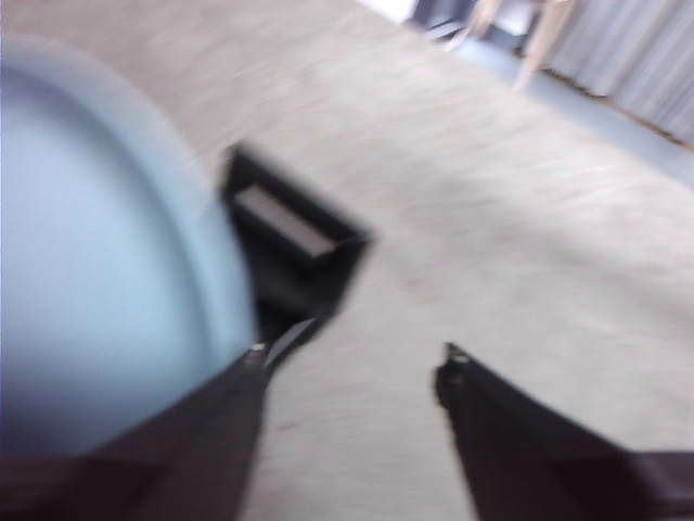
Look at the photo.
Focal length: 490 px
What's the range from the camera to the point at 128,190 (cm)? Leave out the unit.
18.1
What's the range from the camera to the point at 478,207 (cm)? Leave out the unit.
50.9
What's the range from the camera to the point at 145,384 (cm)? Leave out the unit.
17.2
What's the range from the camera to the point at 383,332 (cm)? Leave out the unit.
36.6
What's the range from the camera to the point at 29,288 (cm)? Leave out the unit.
17.9
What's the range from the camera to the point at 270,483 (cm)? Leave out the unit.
27.3
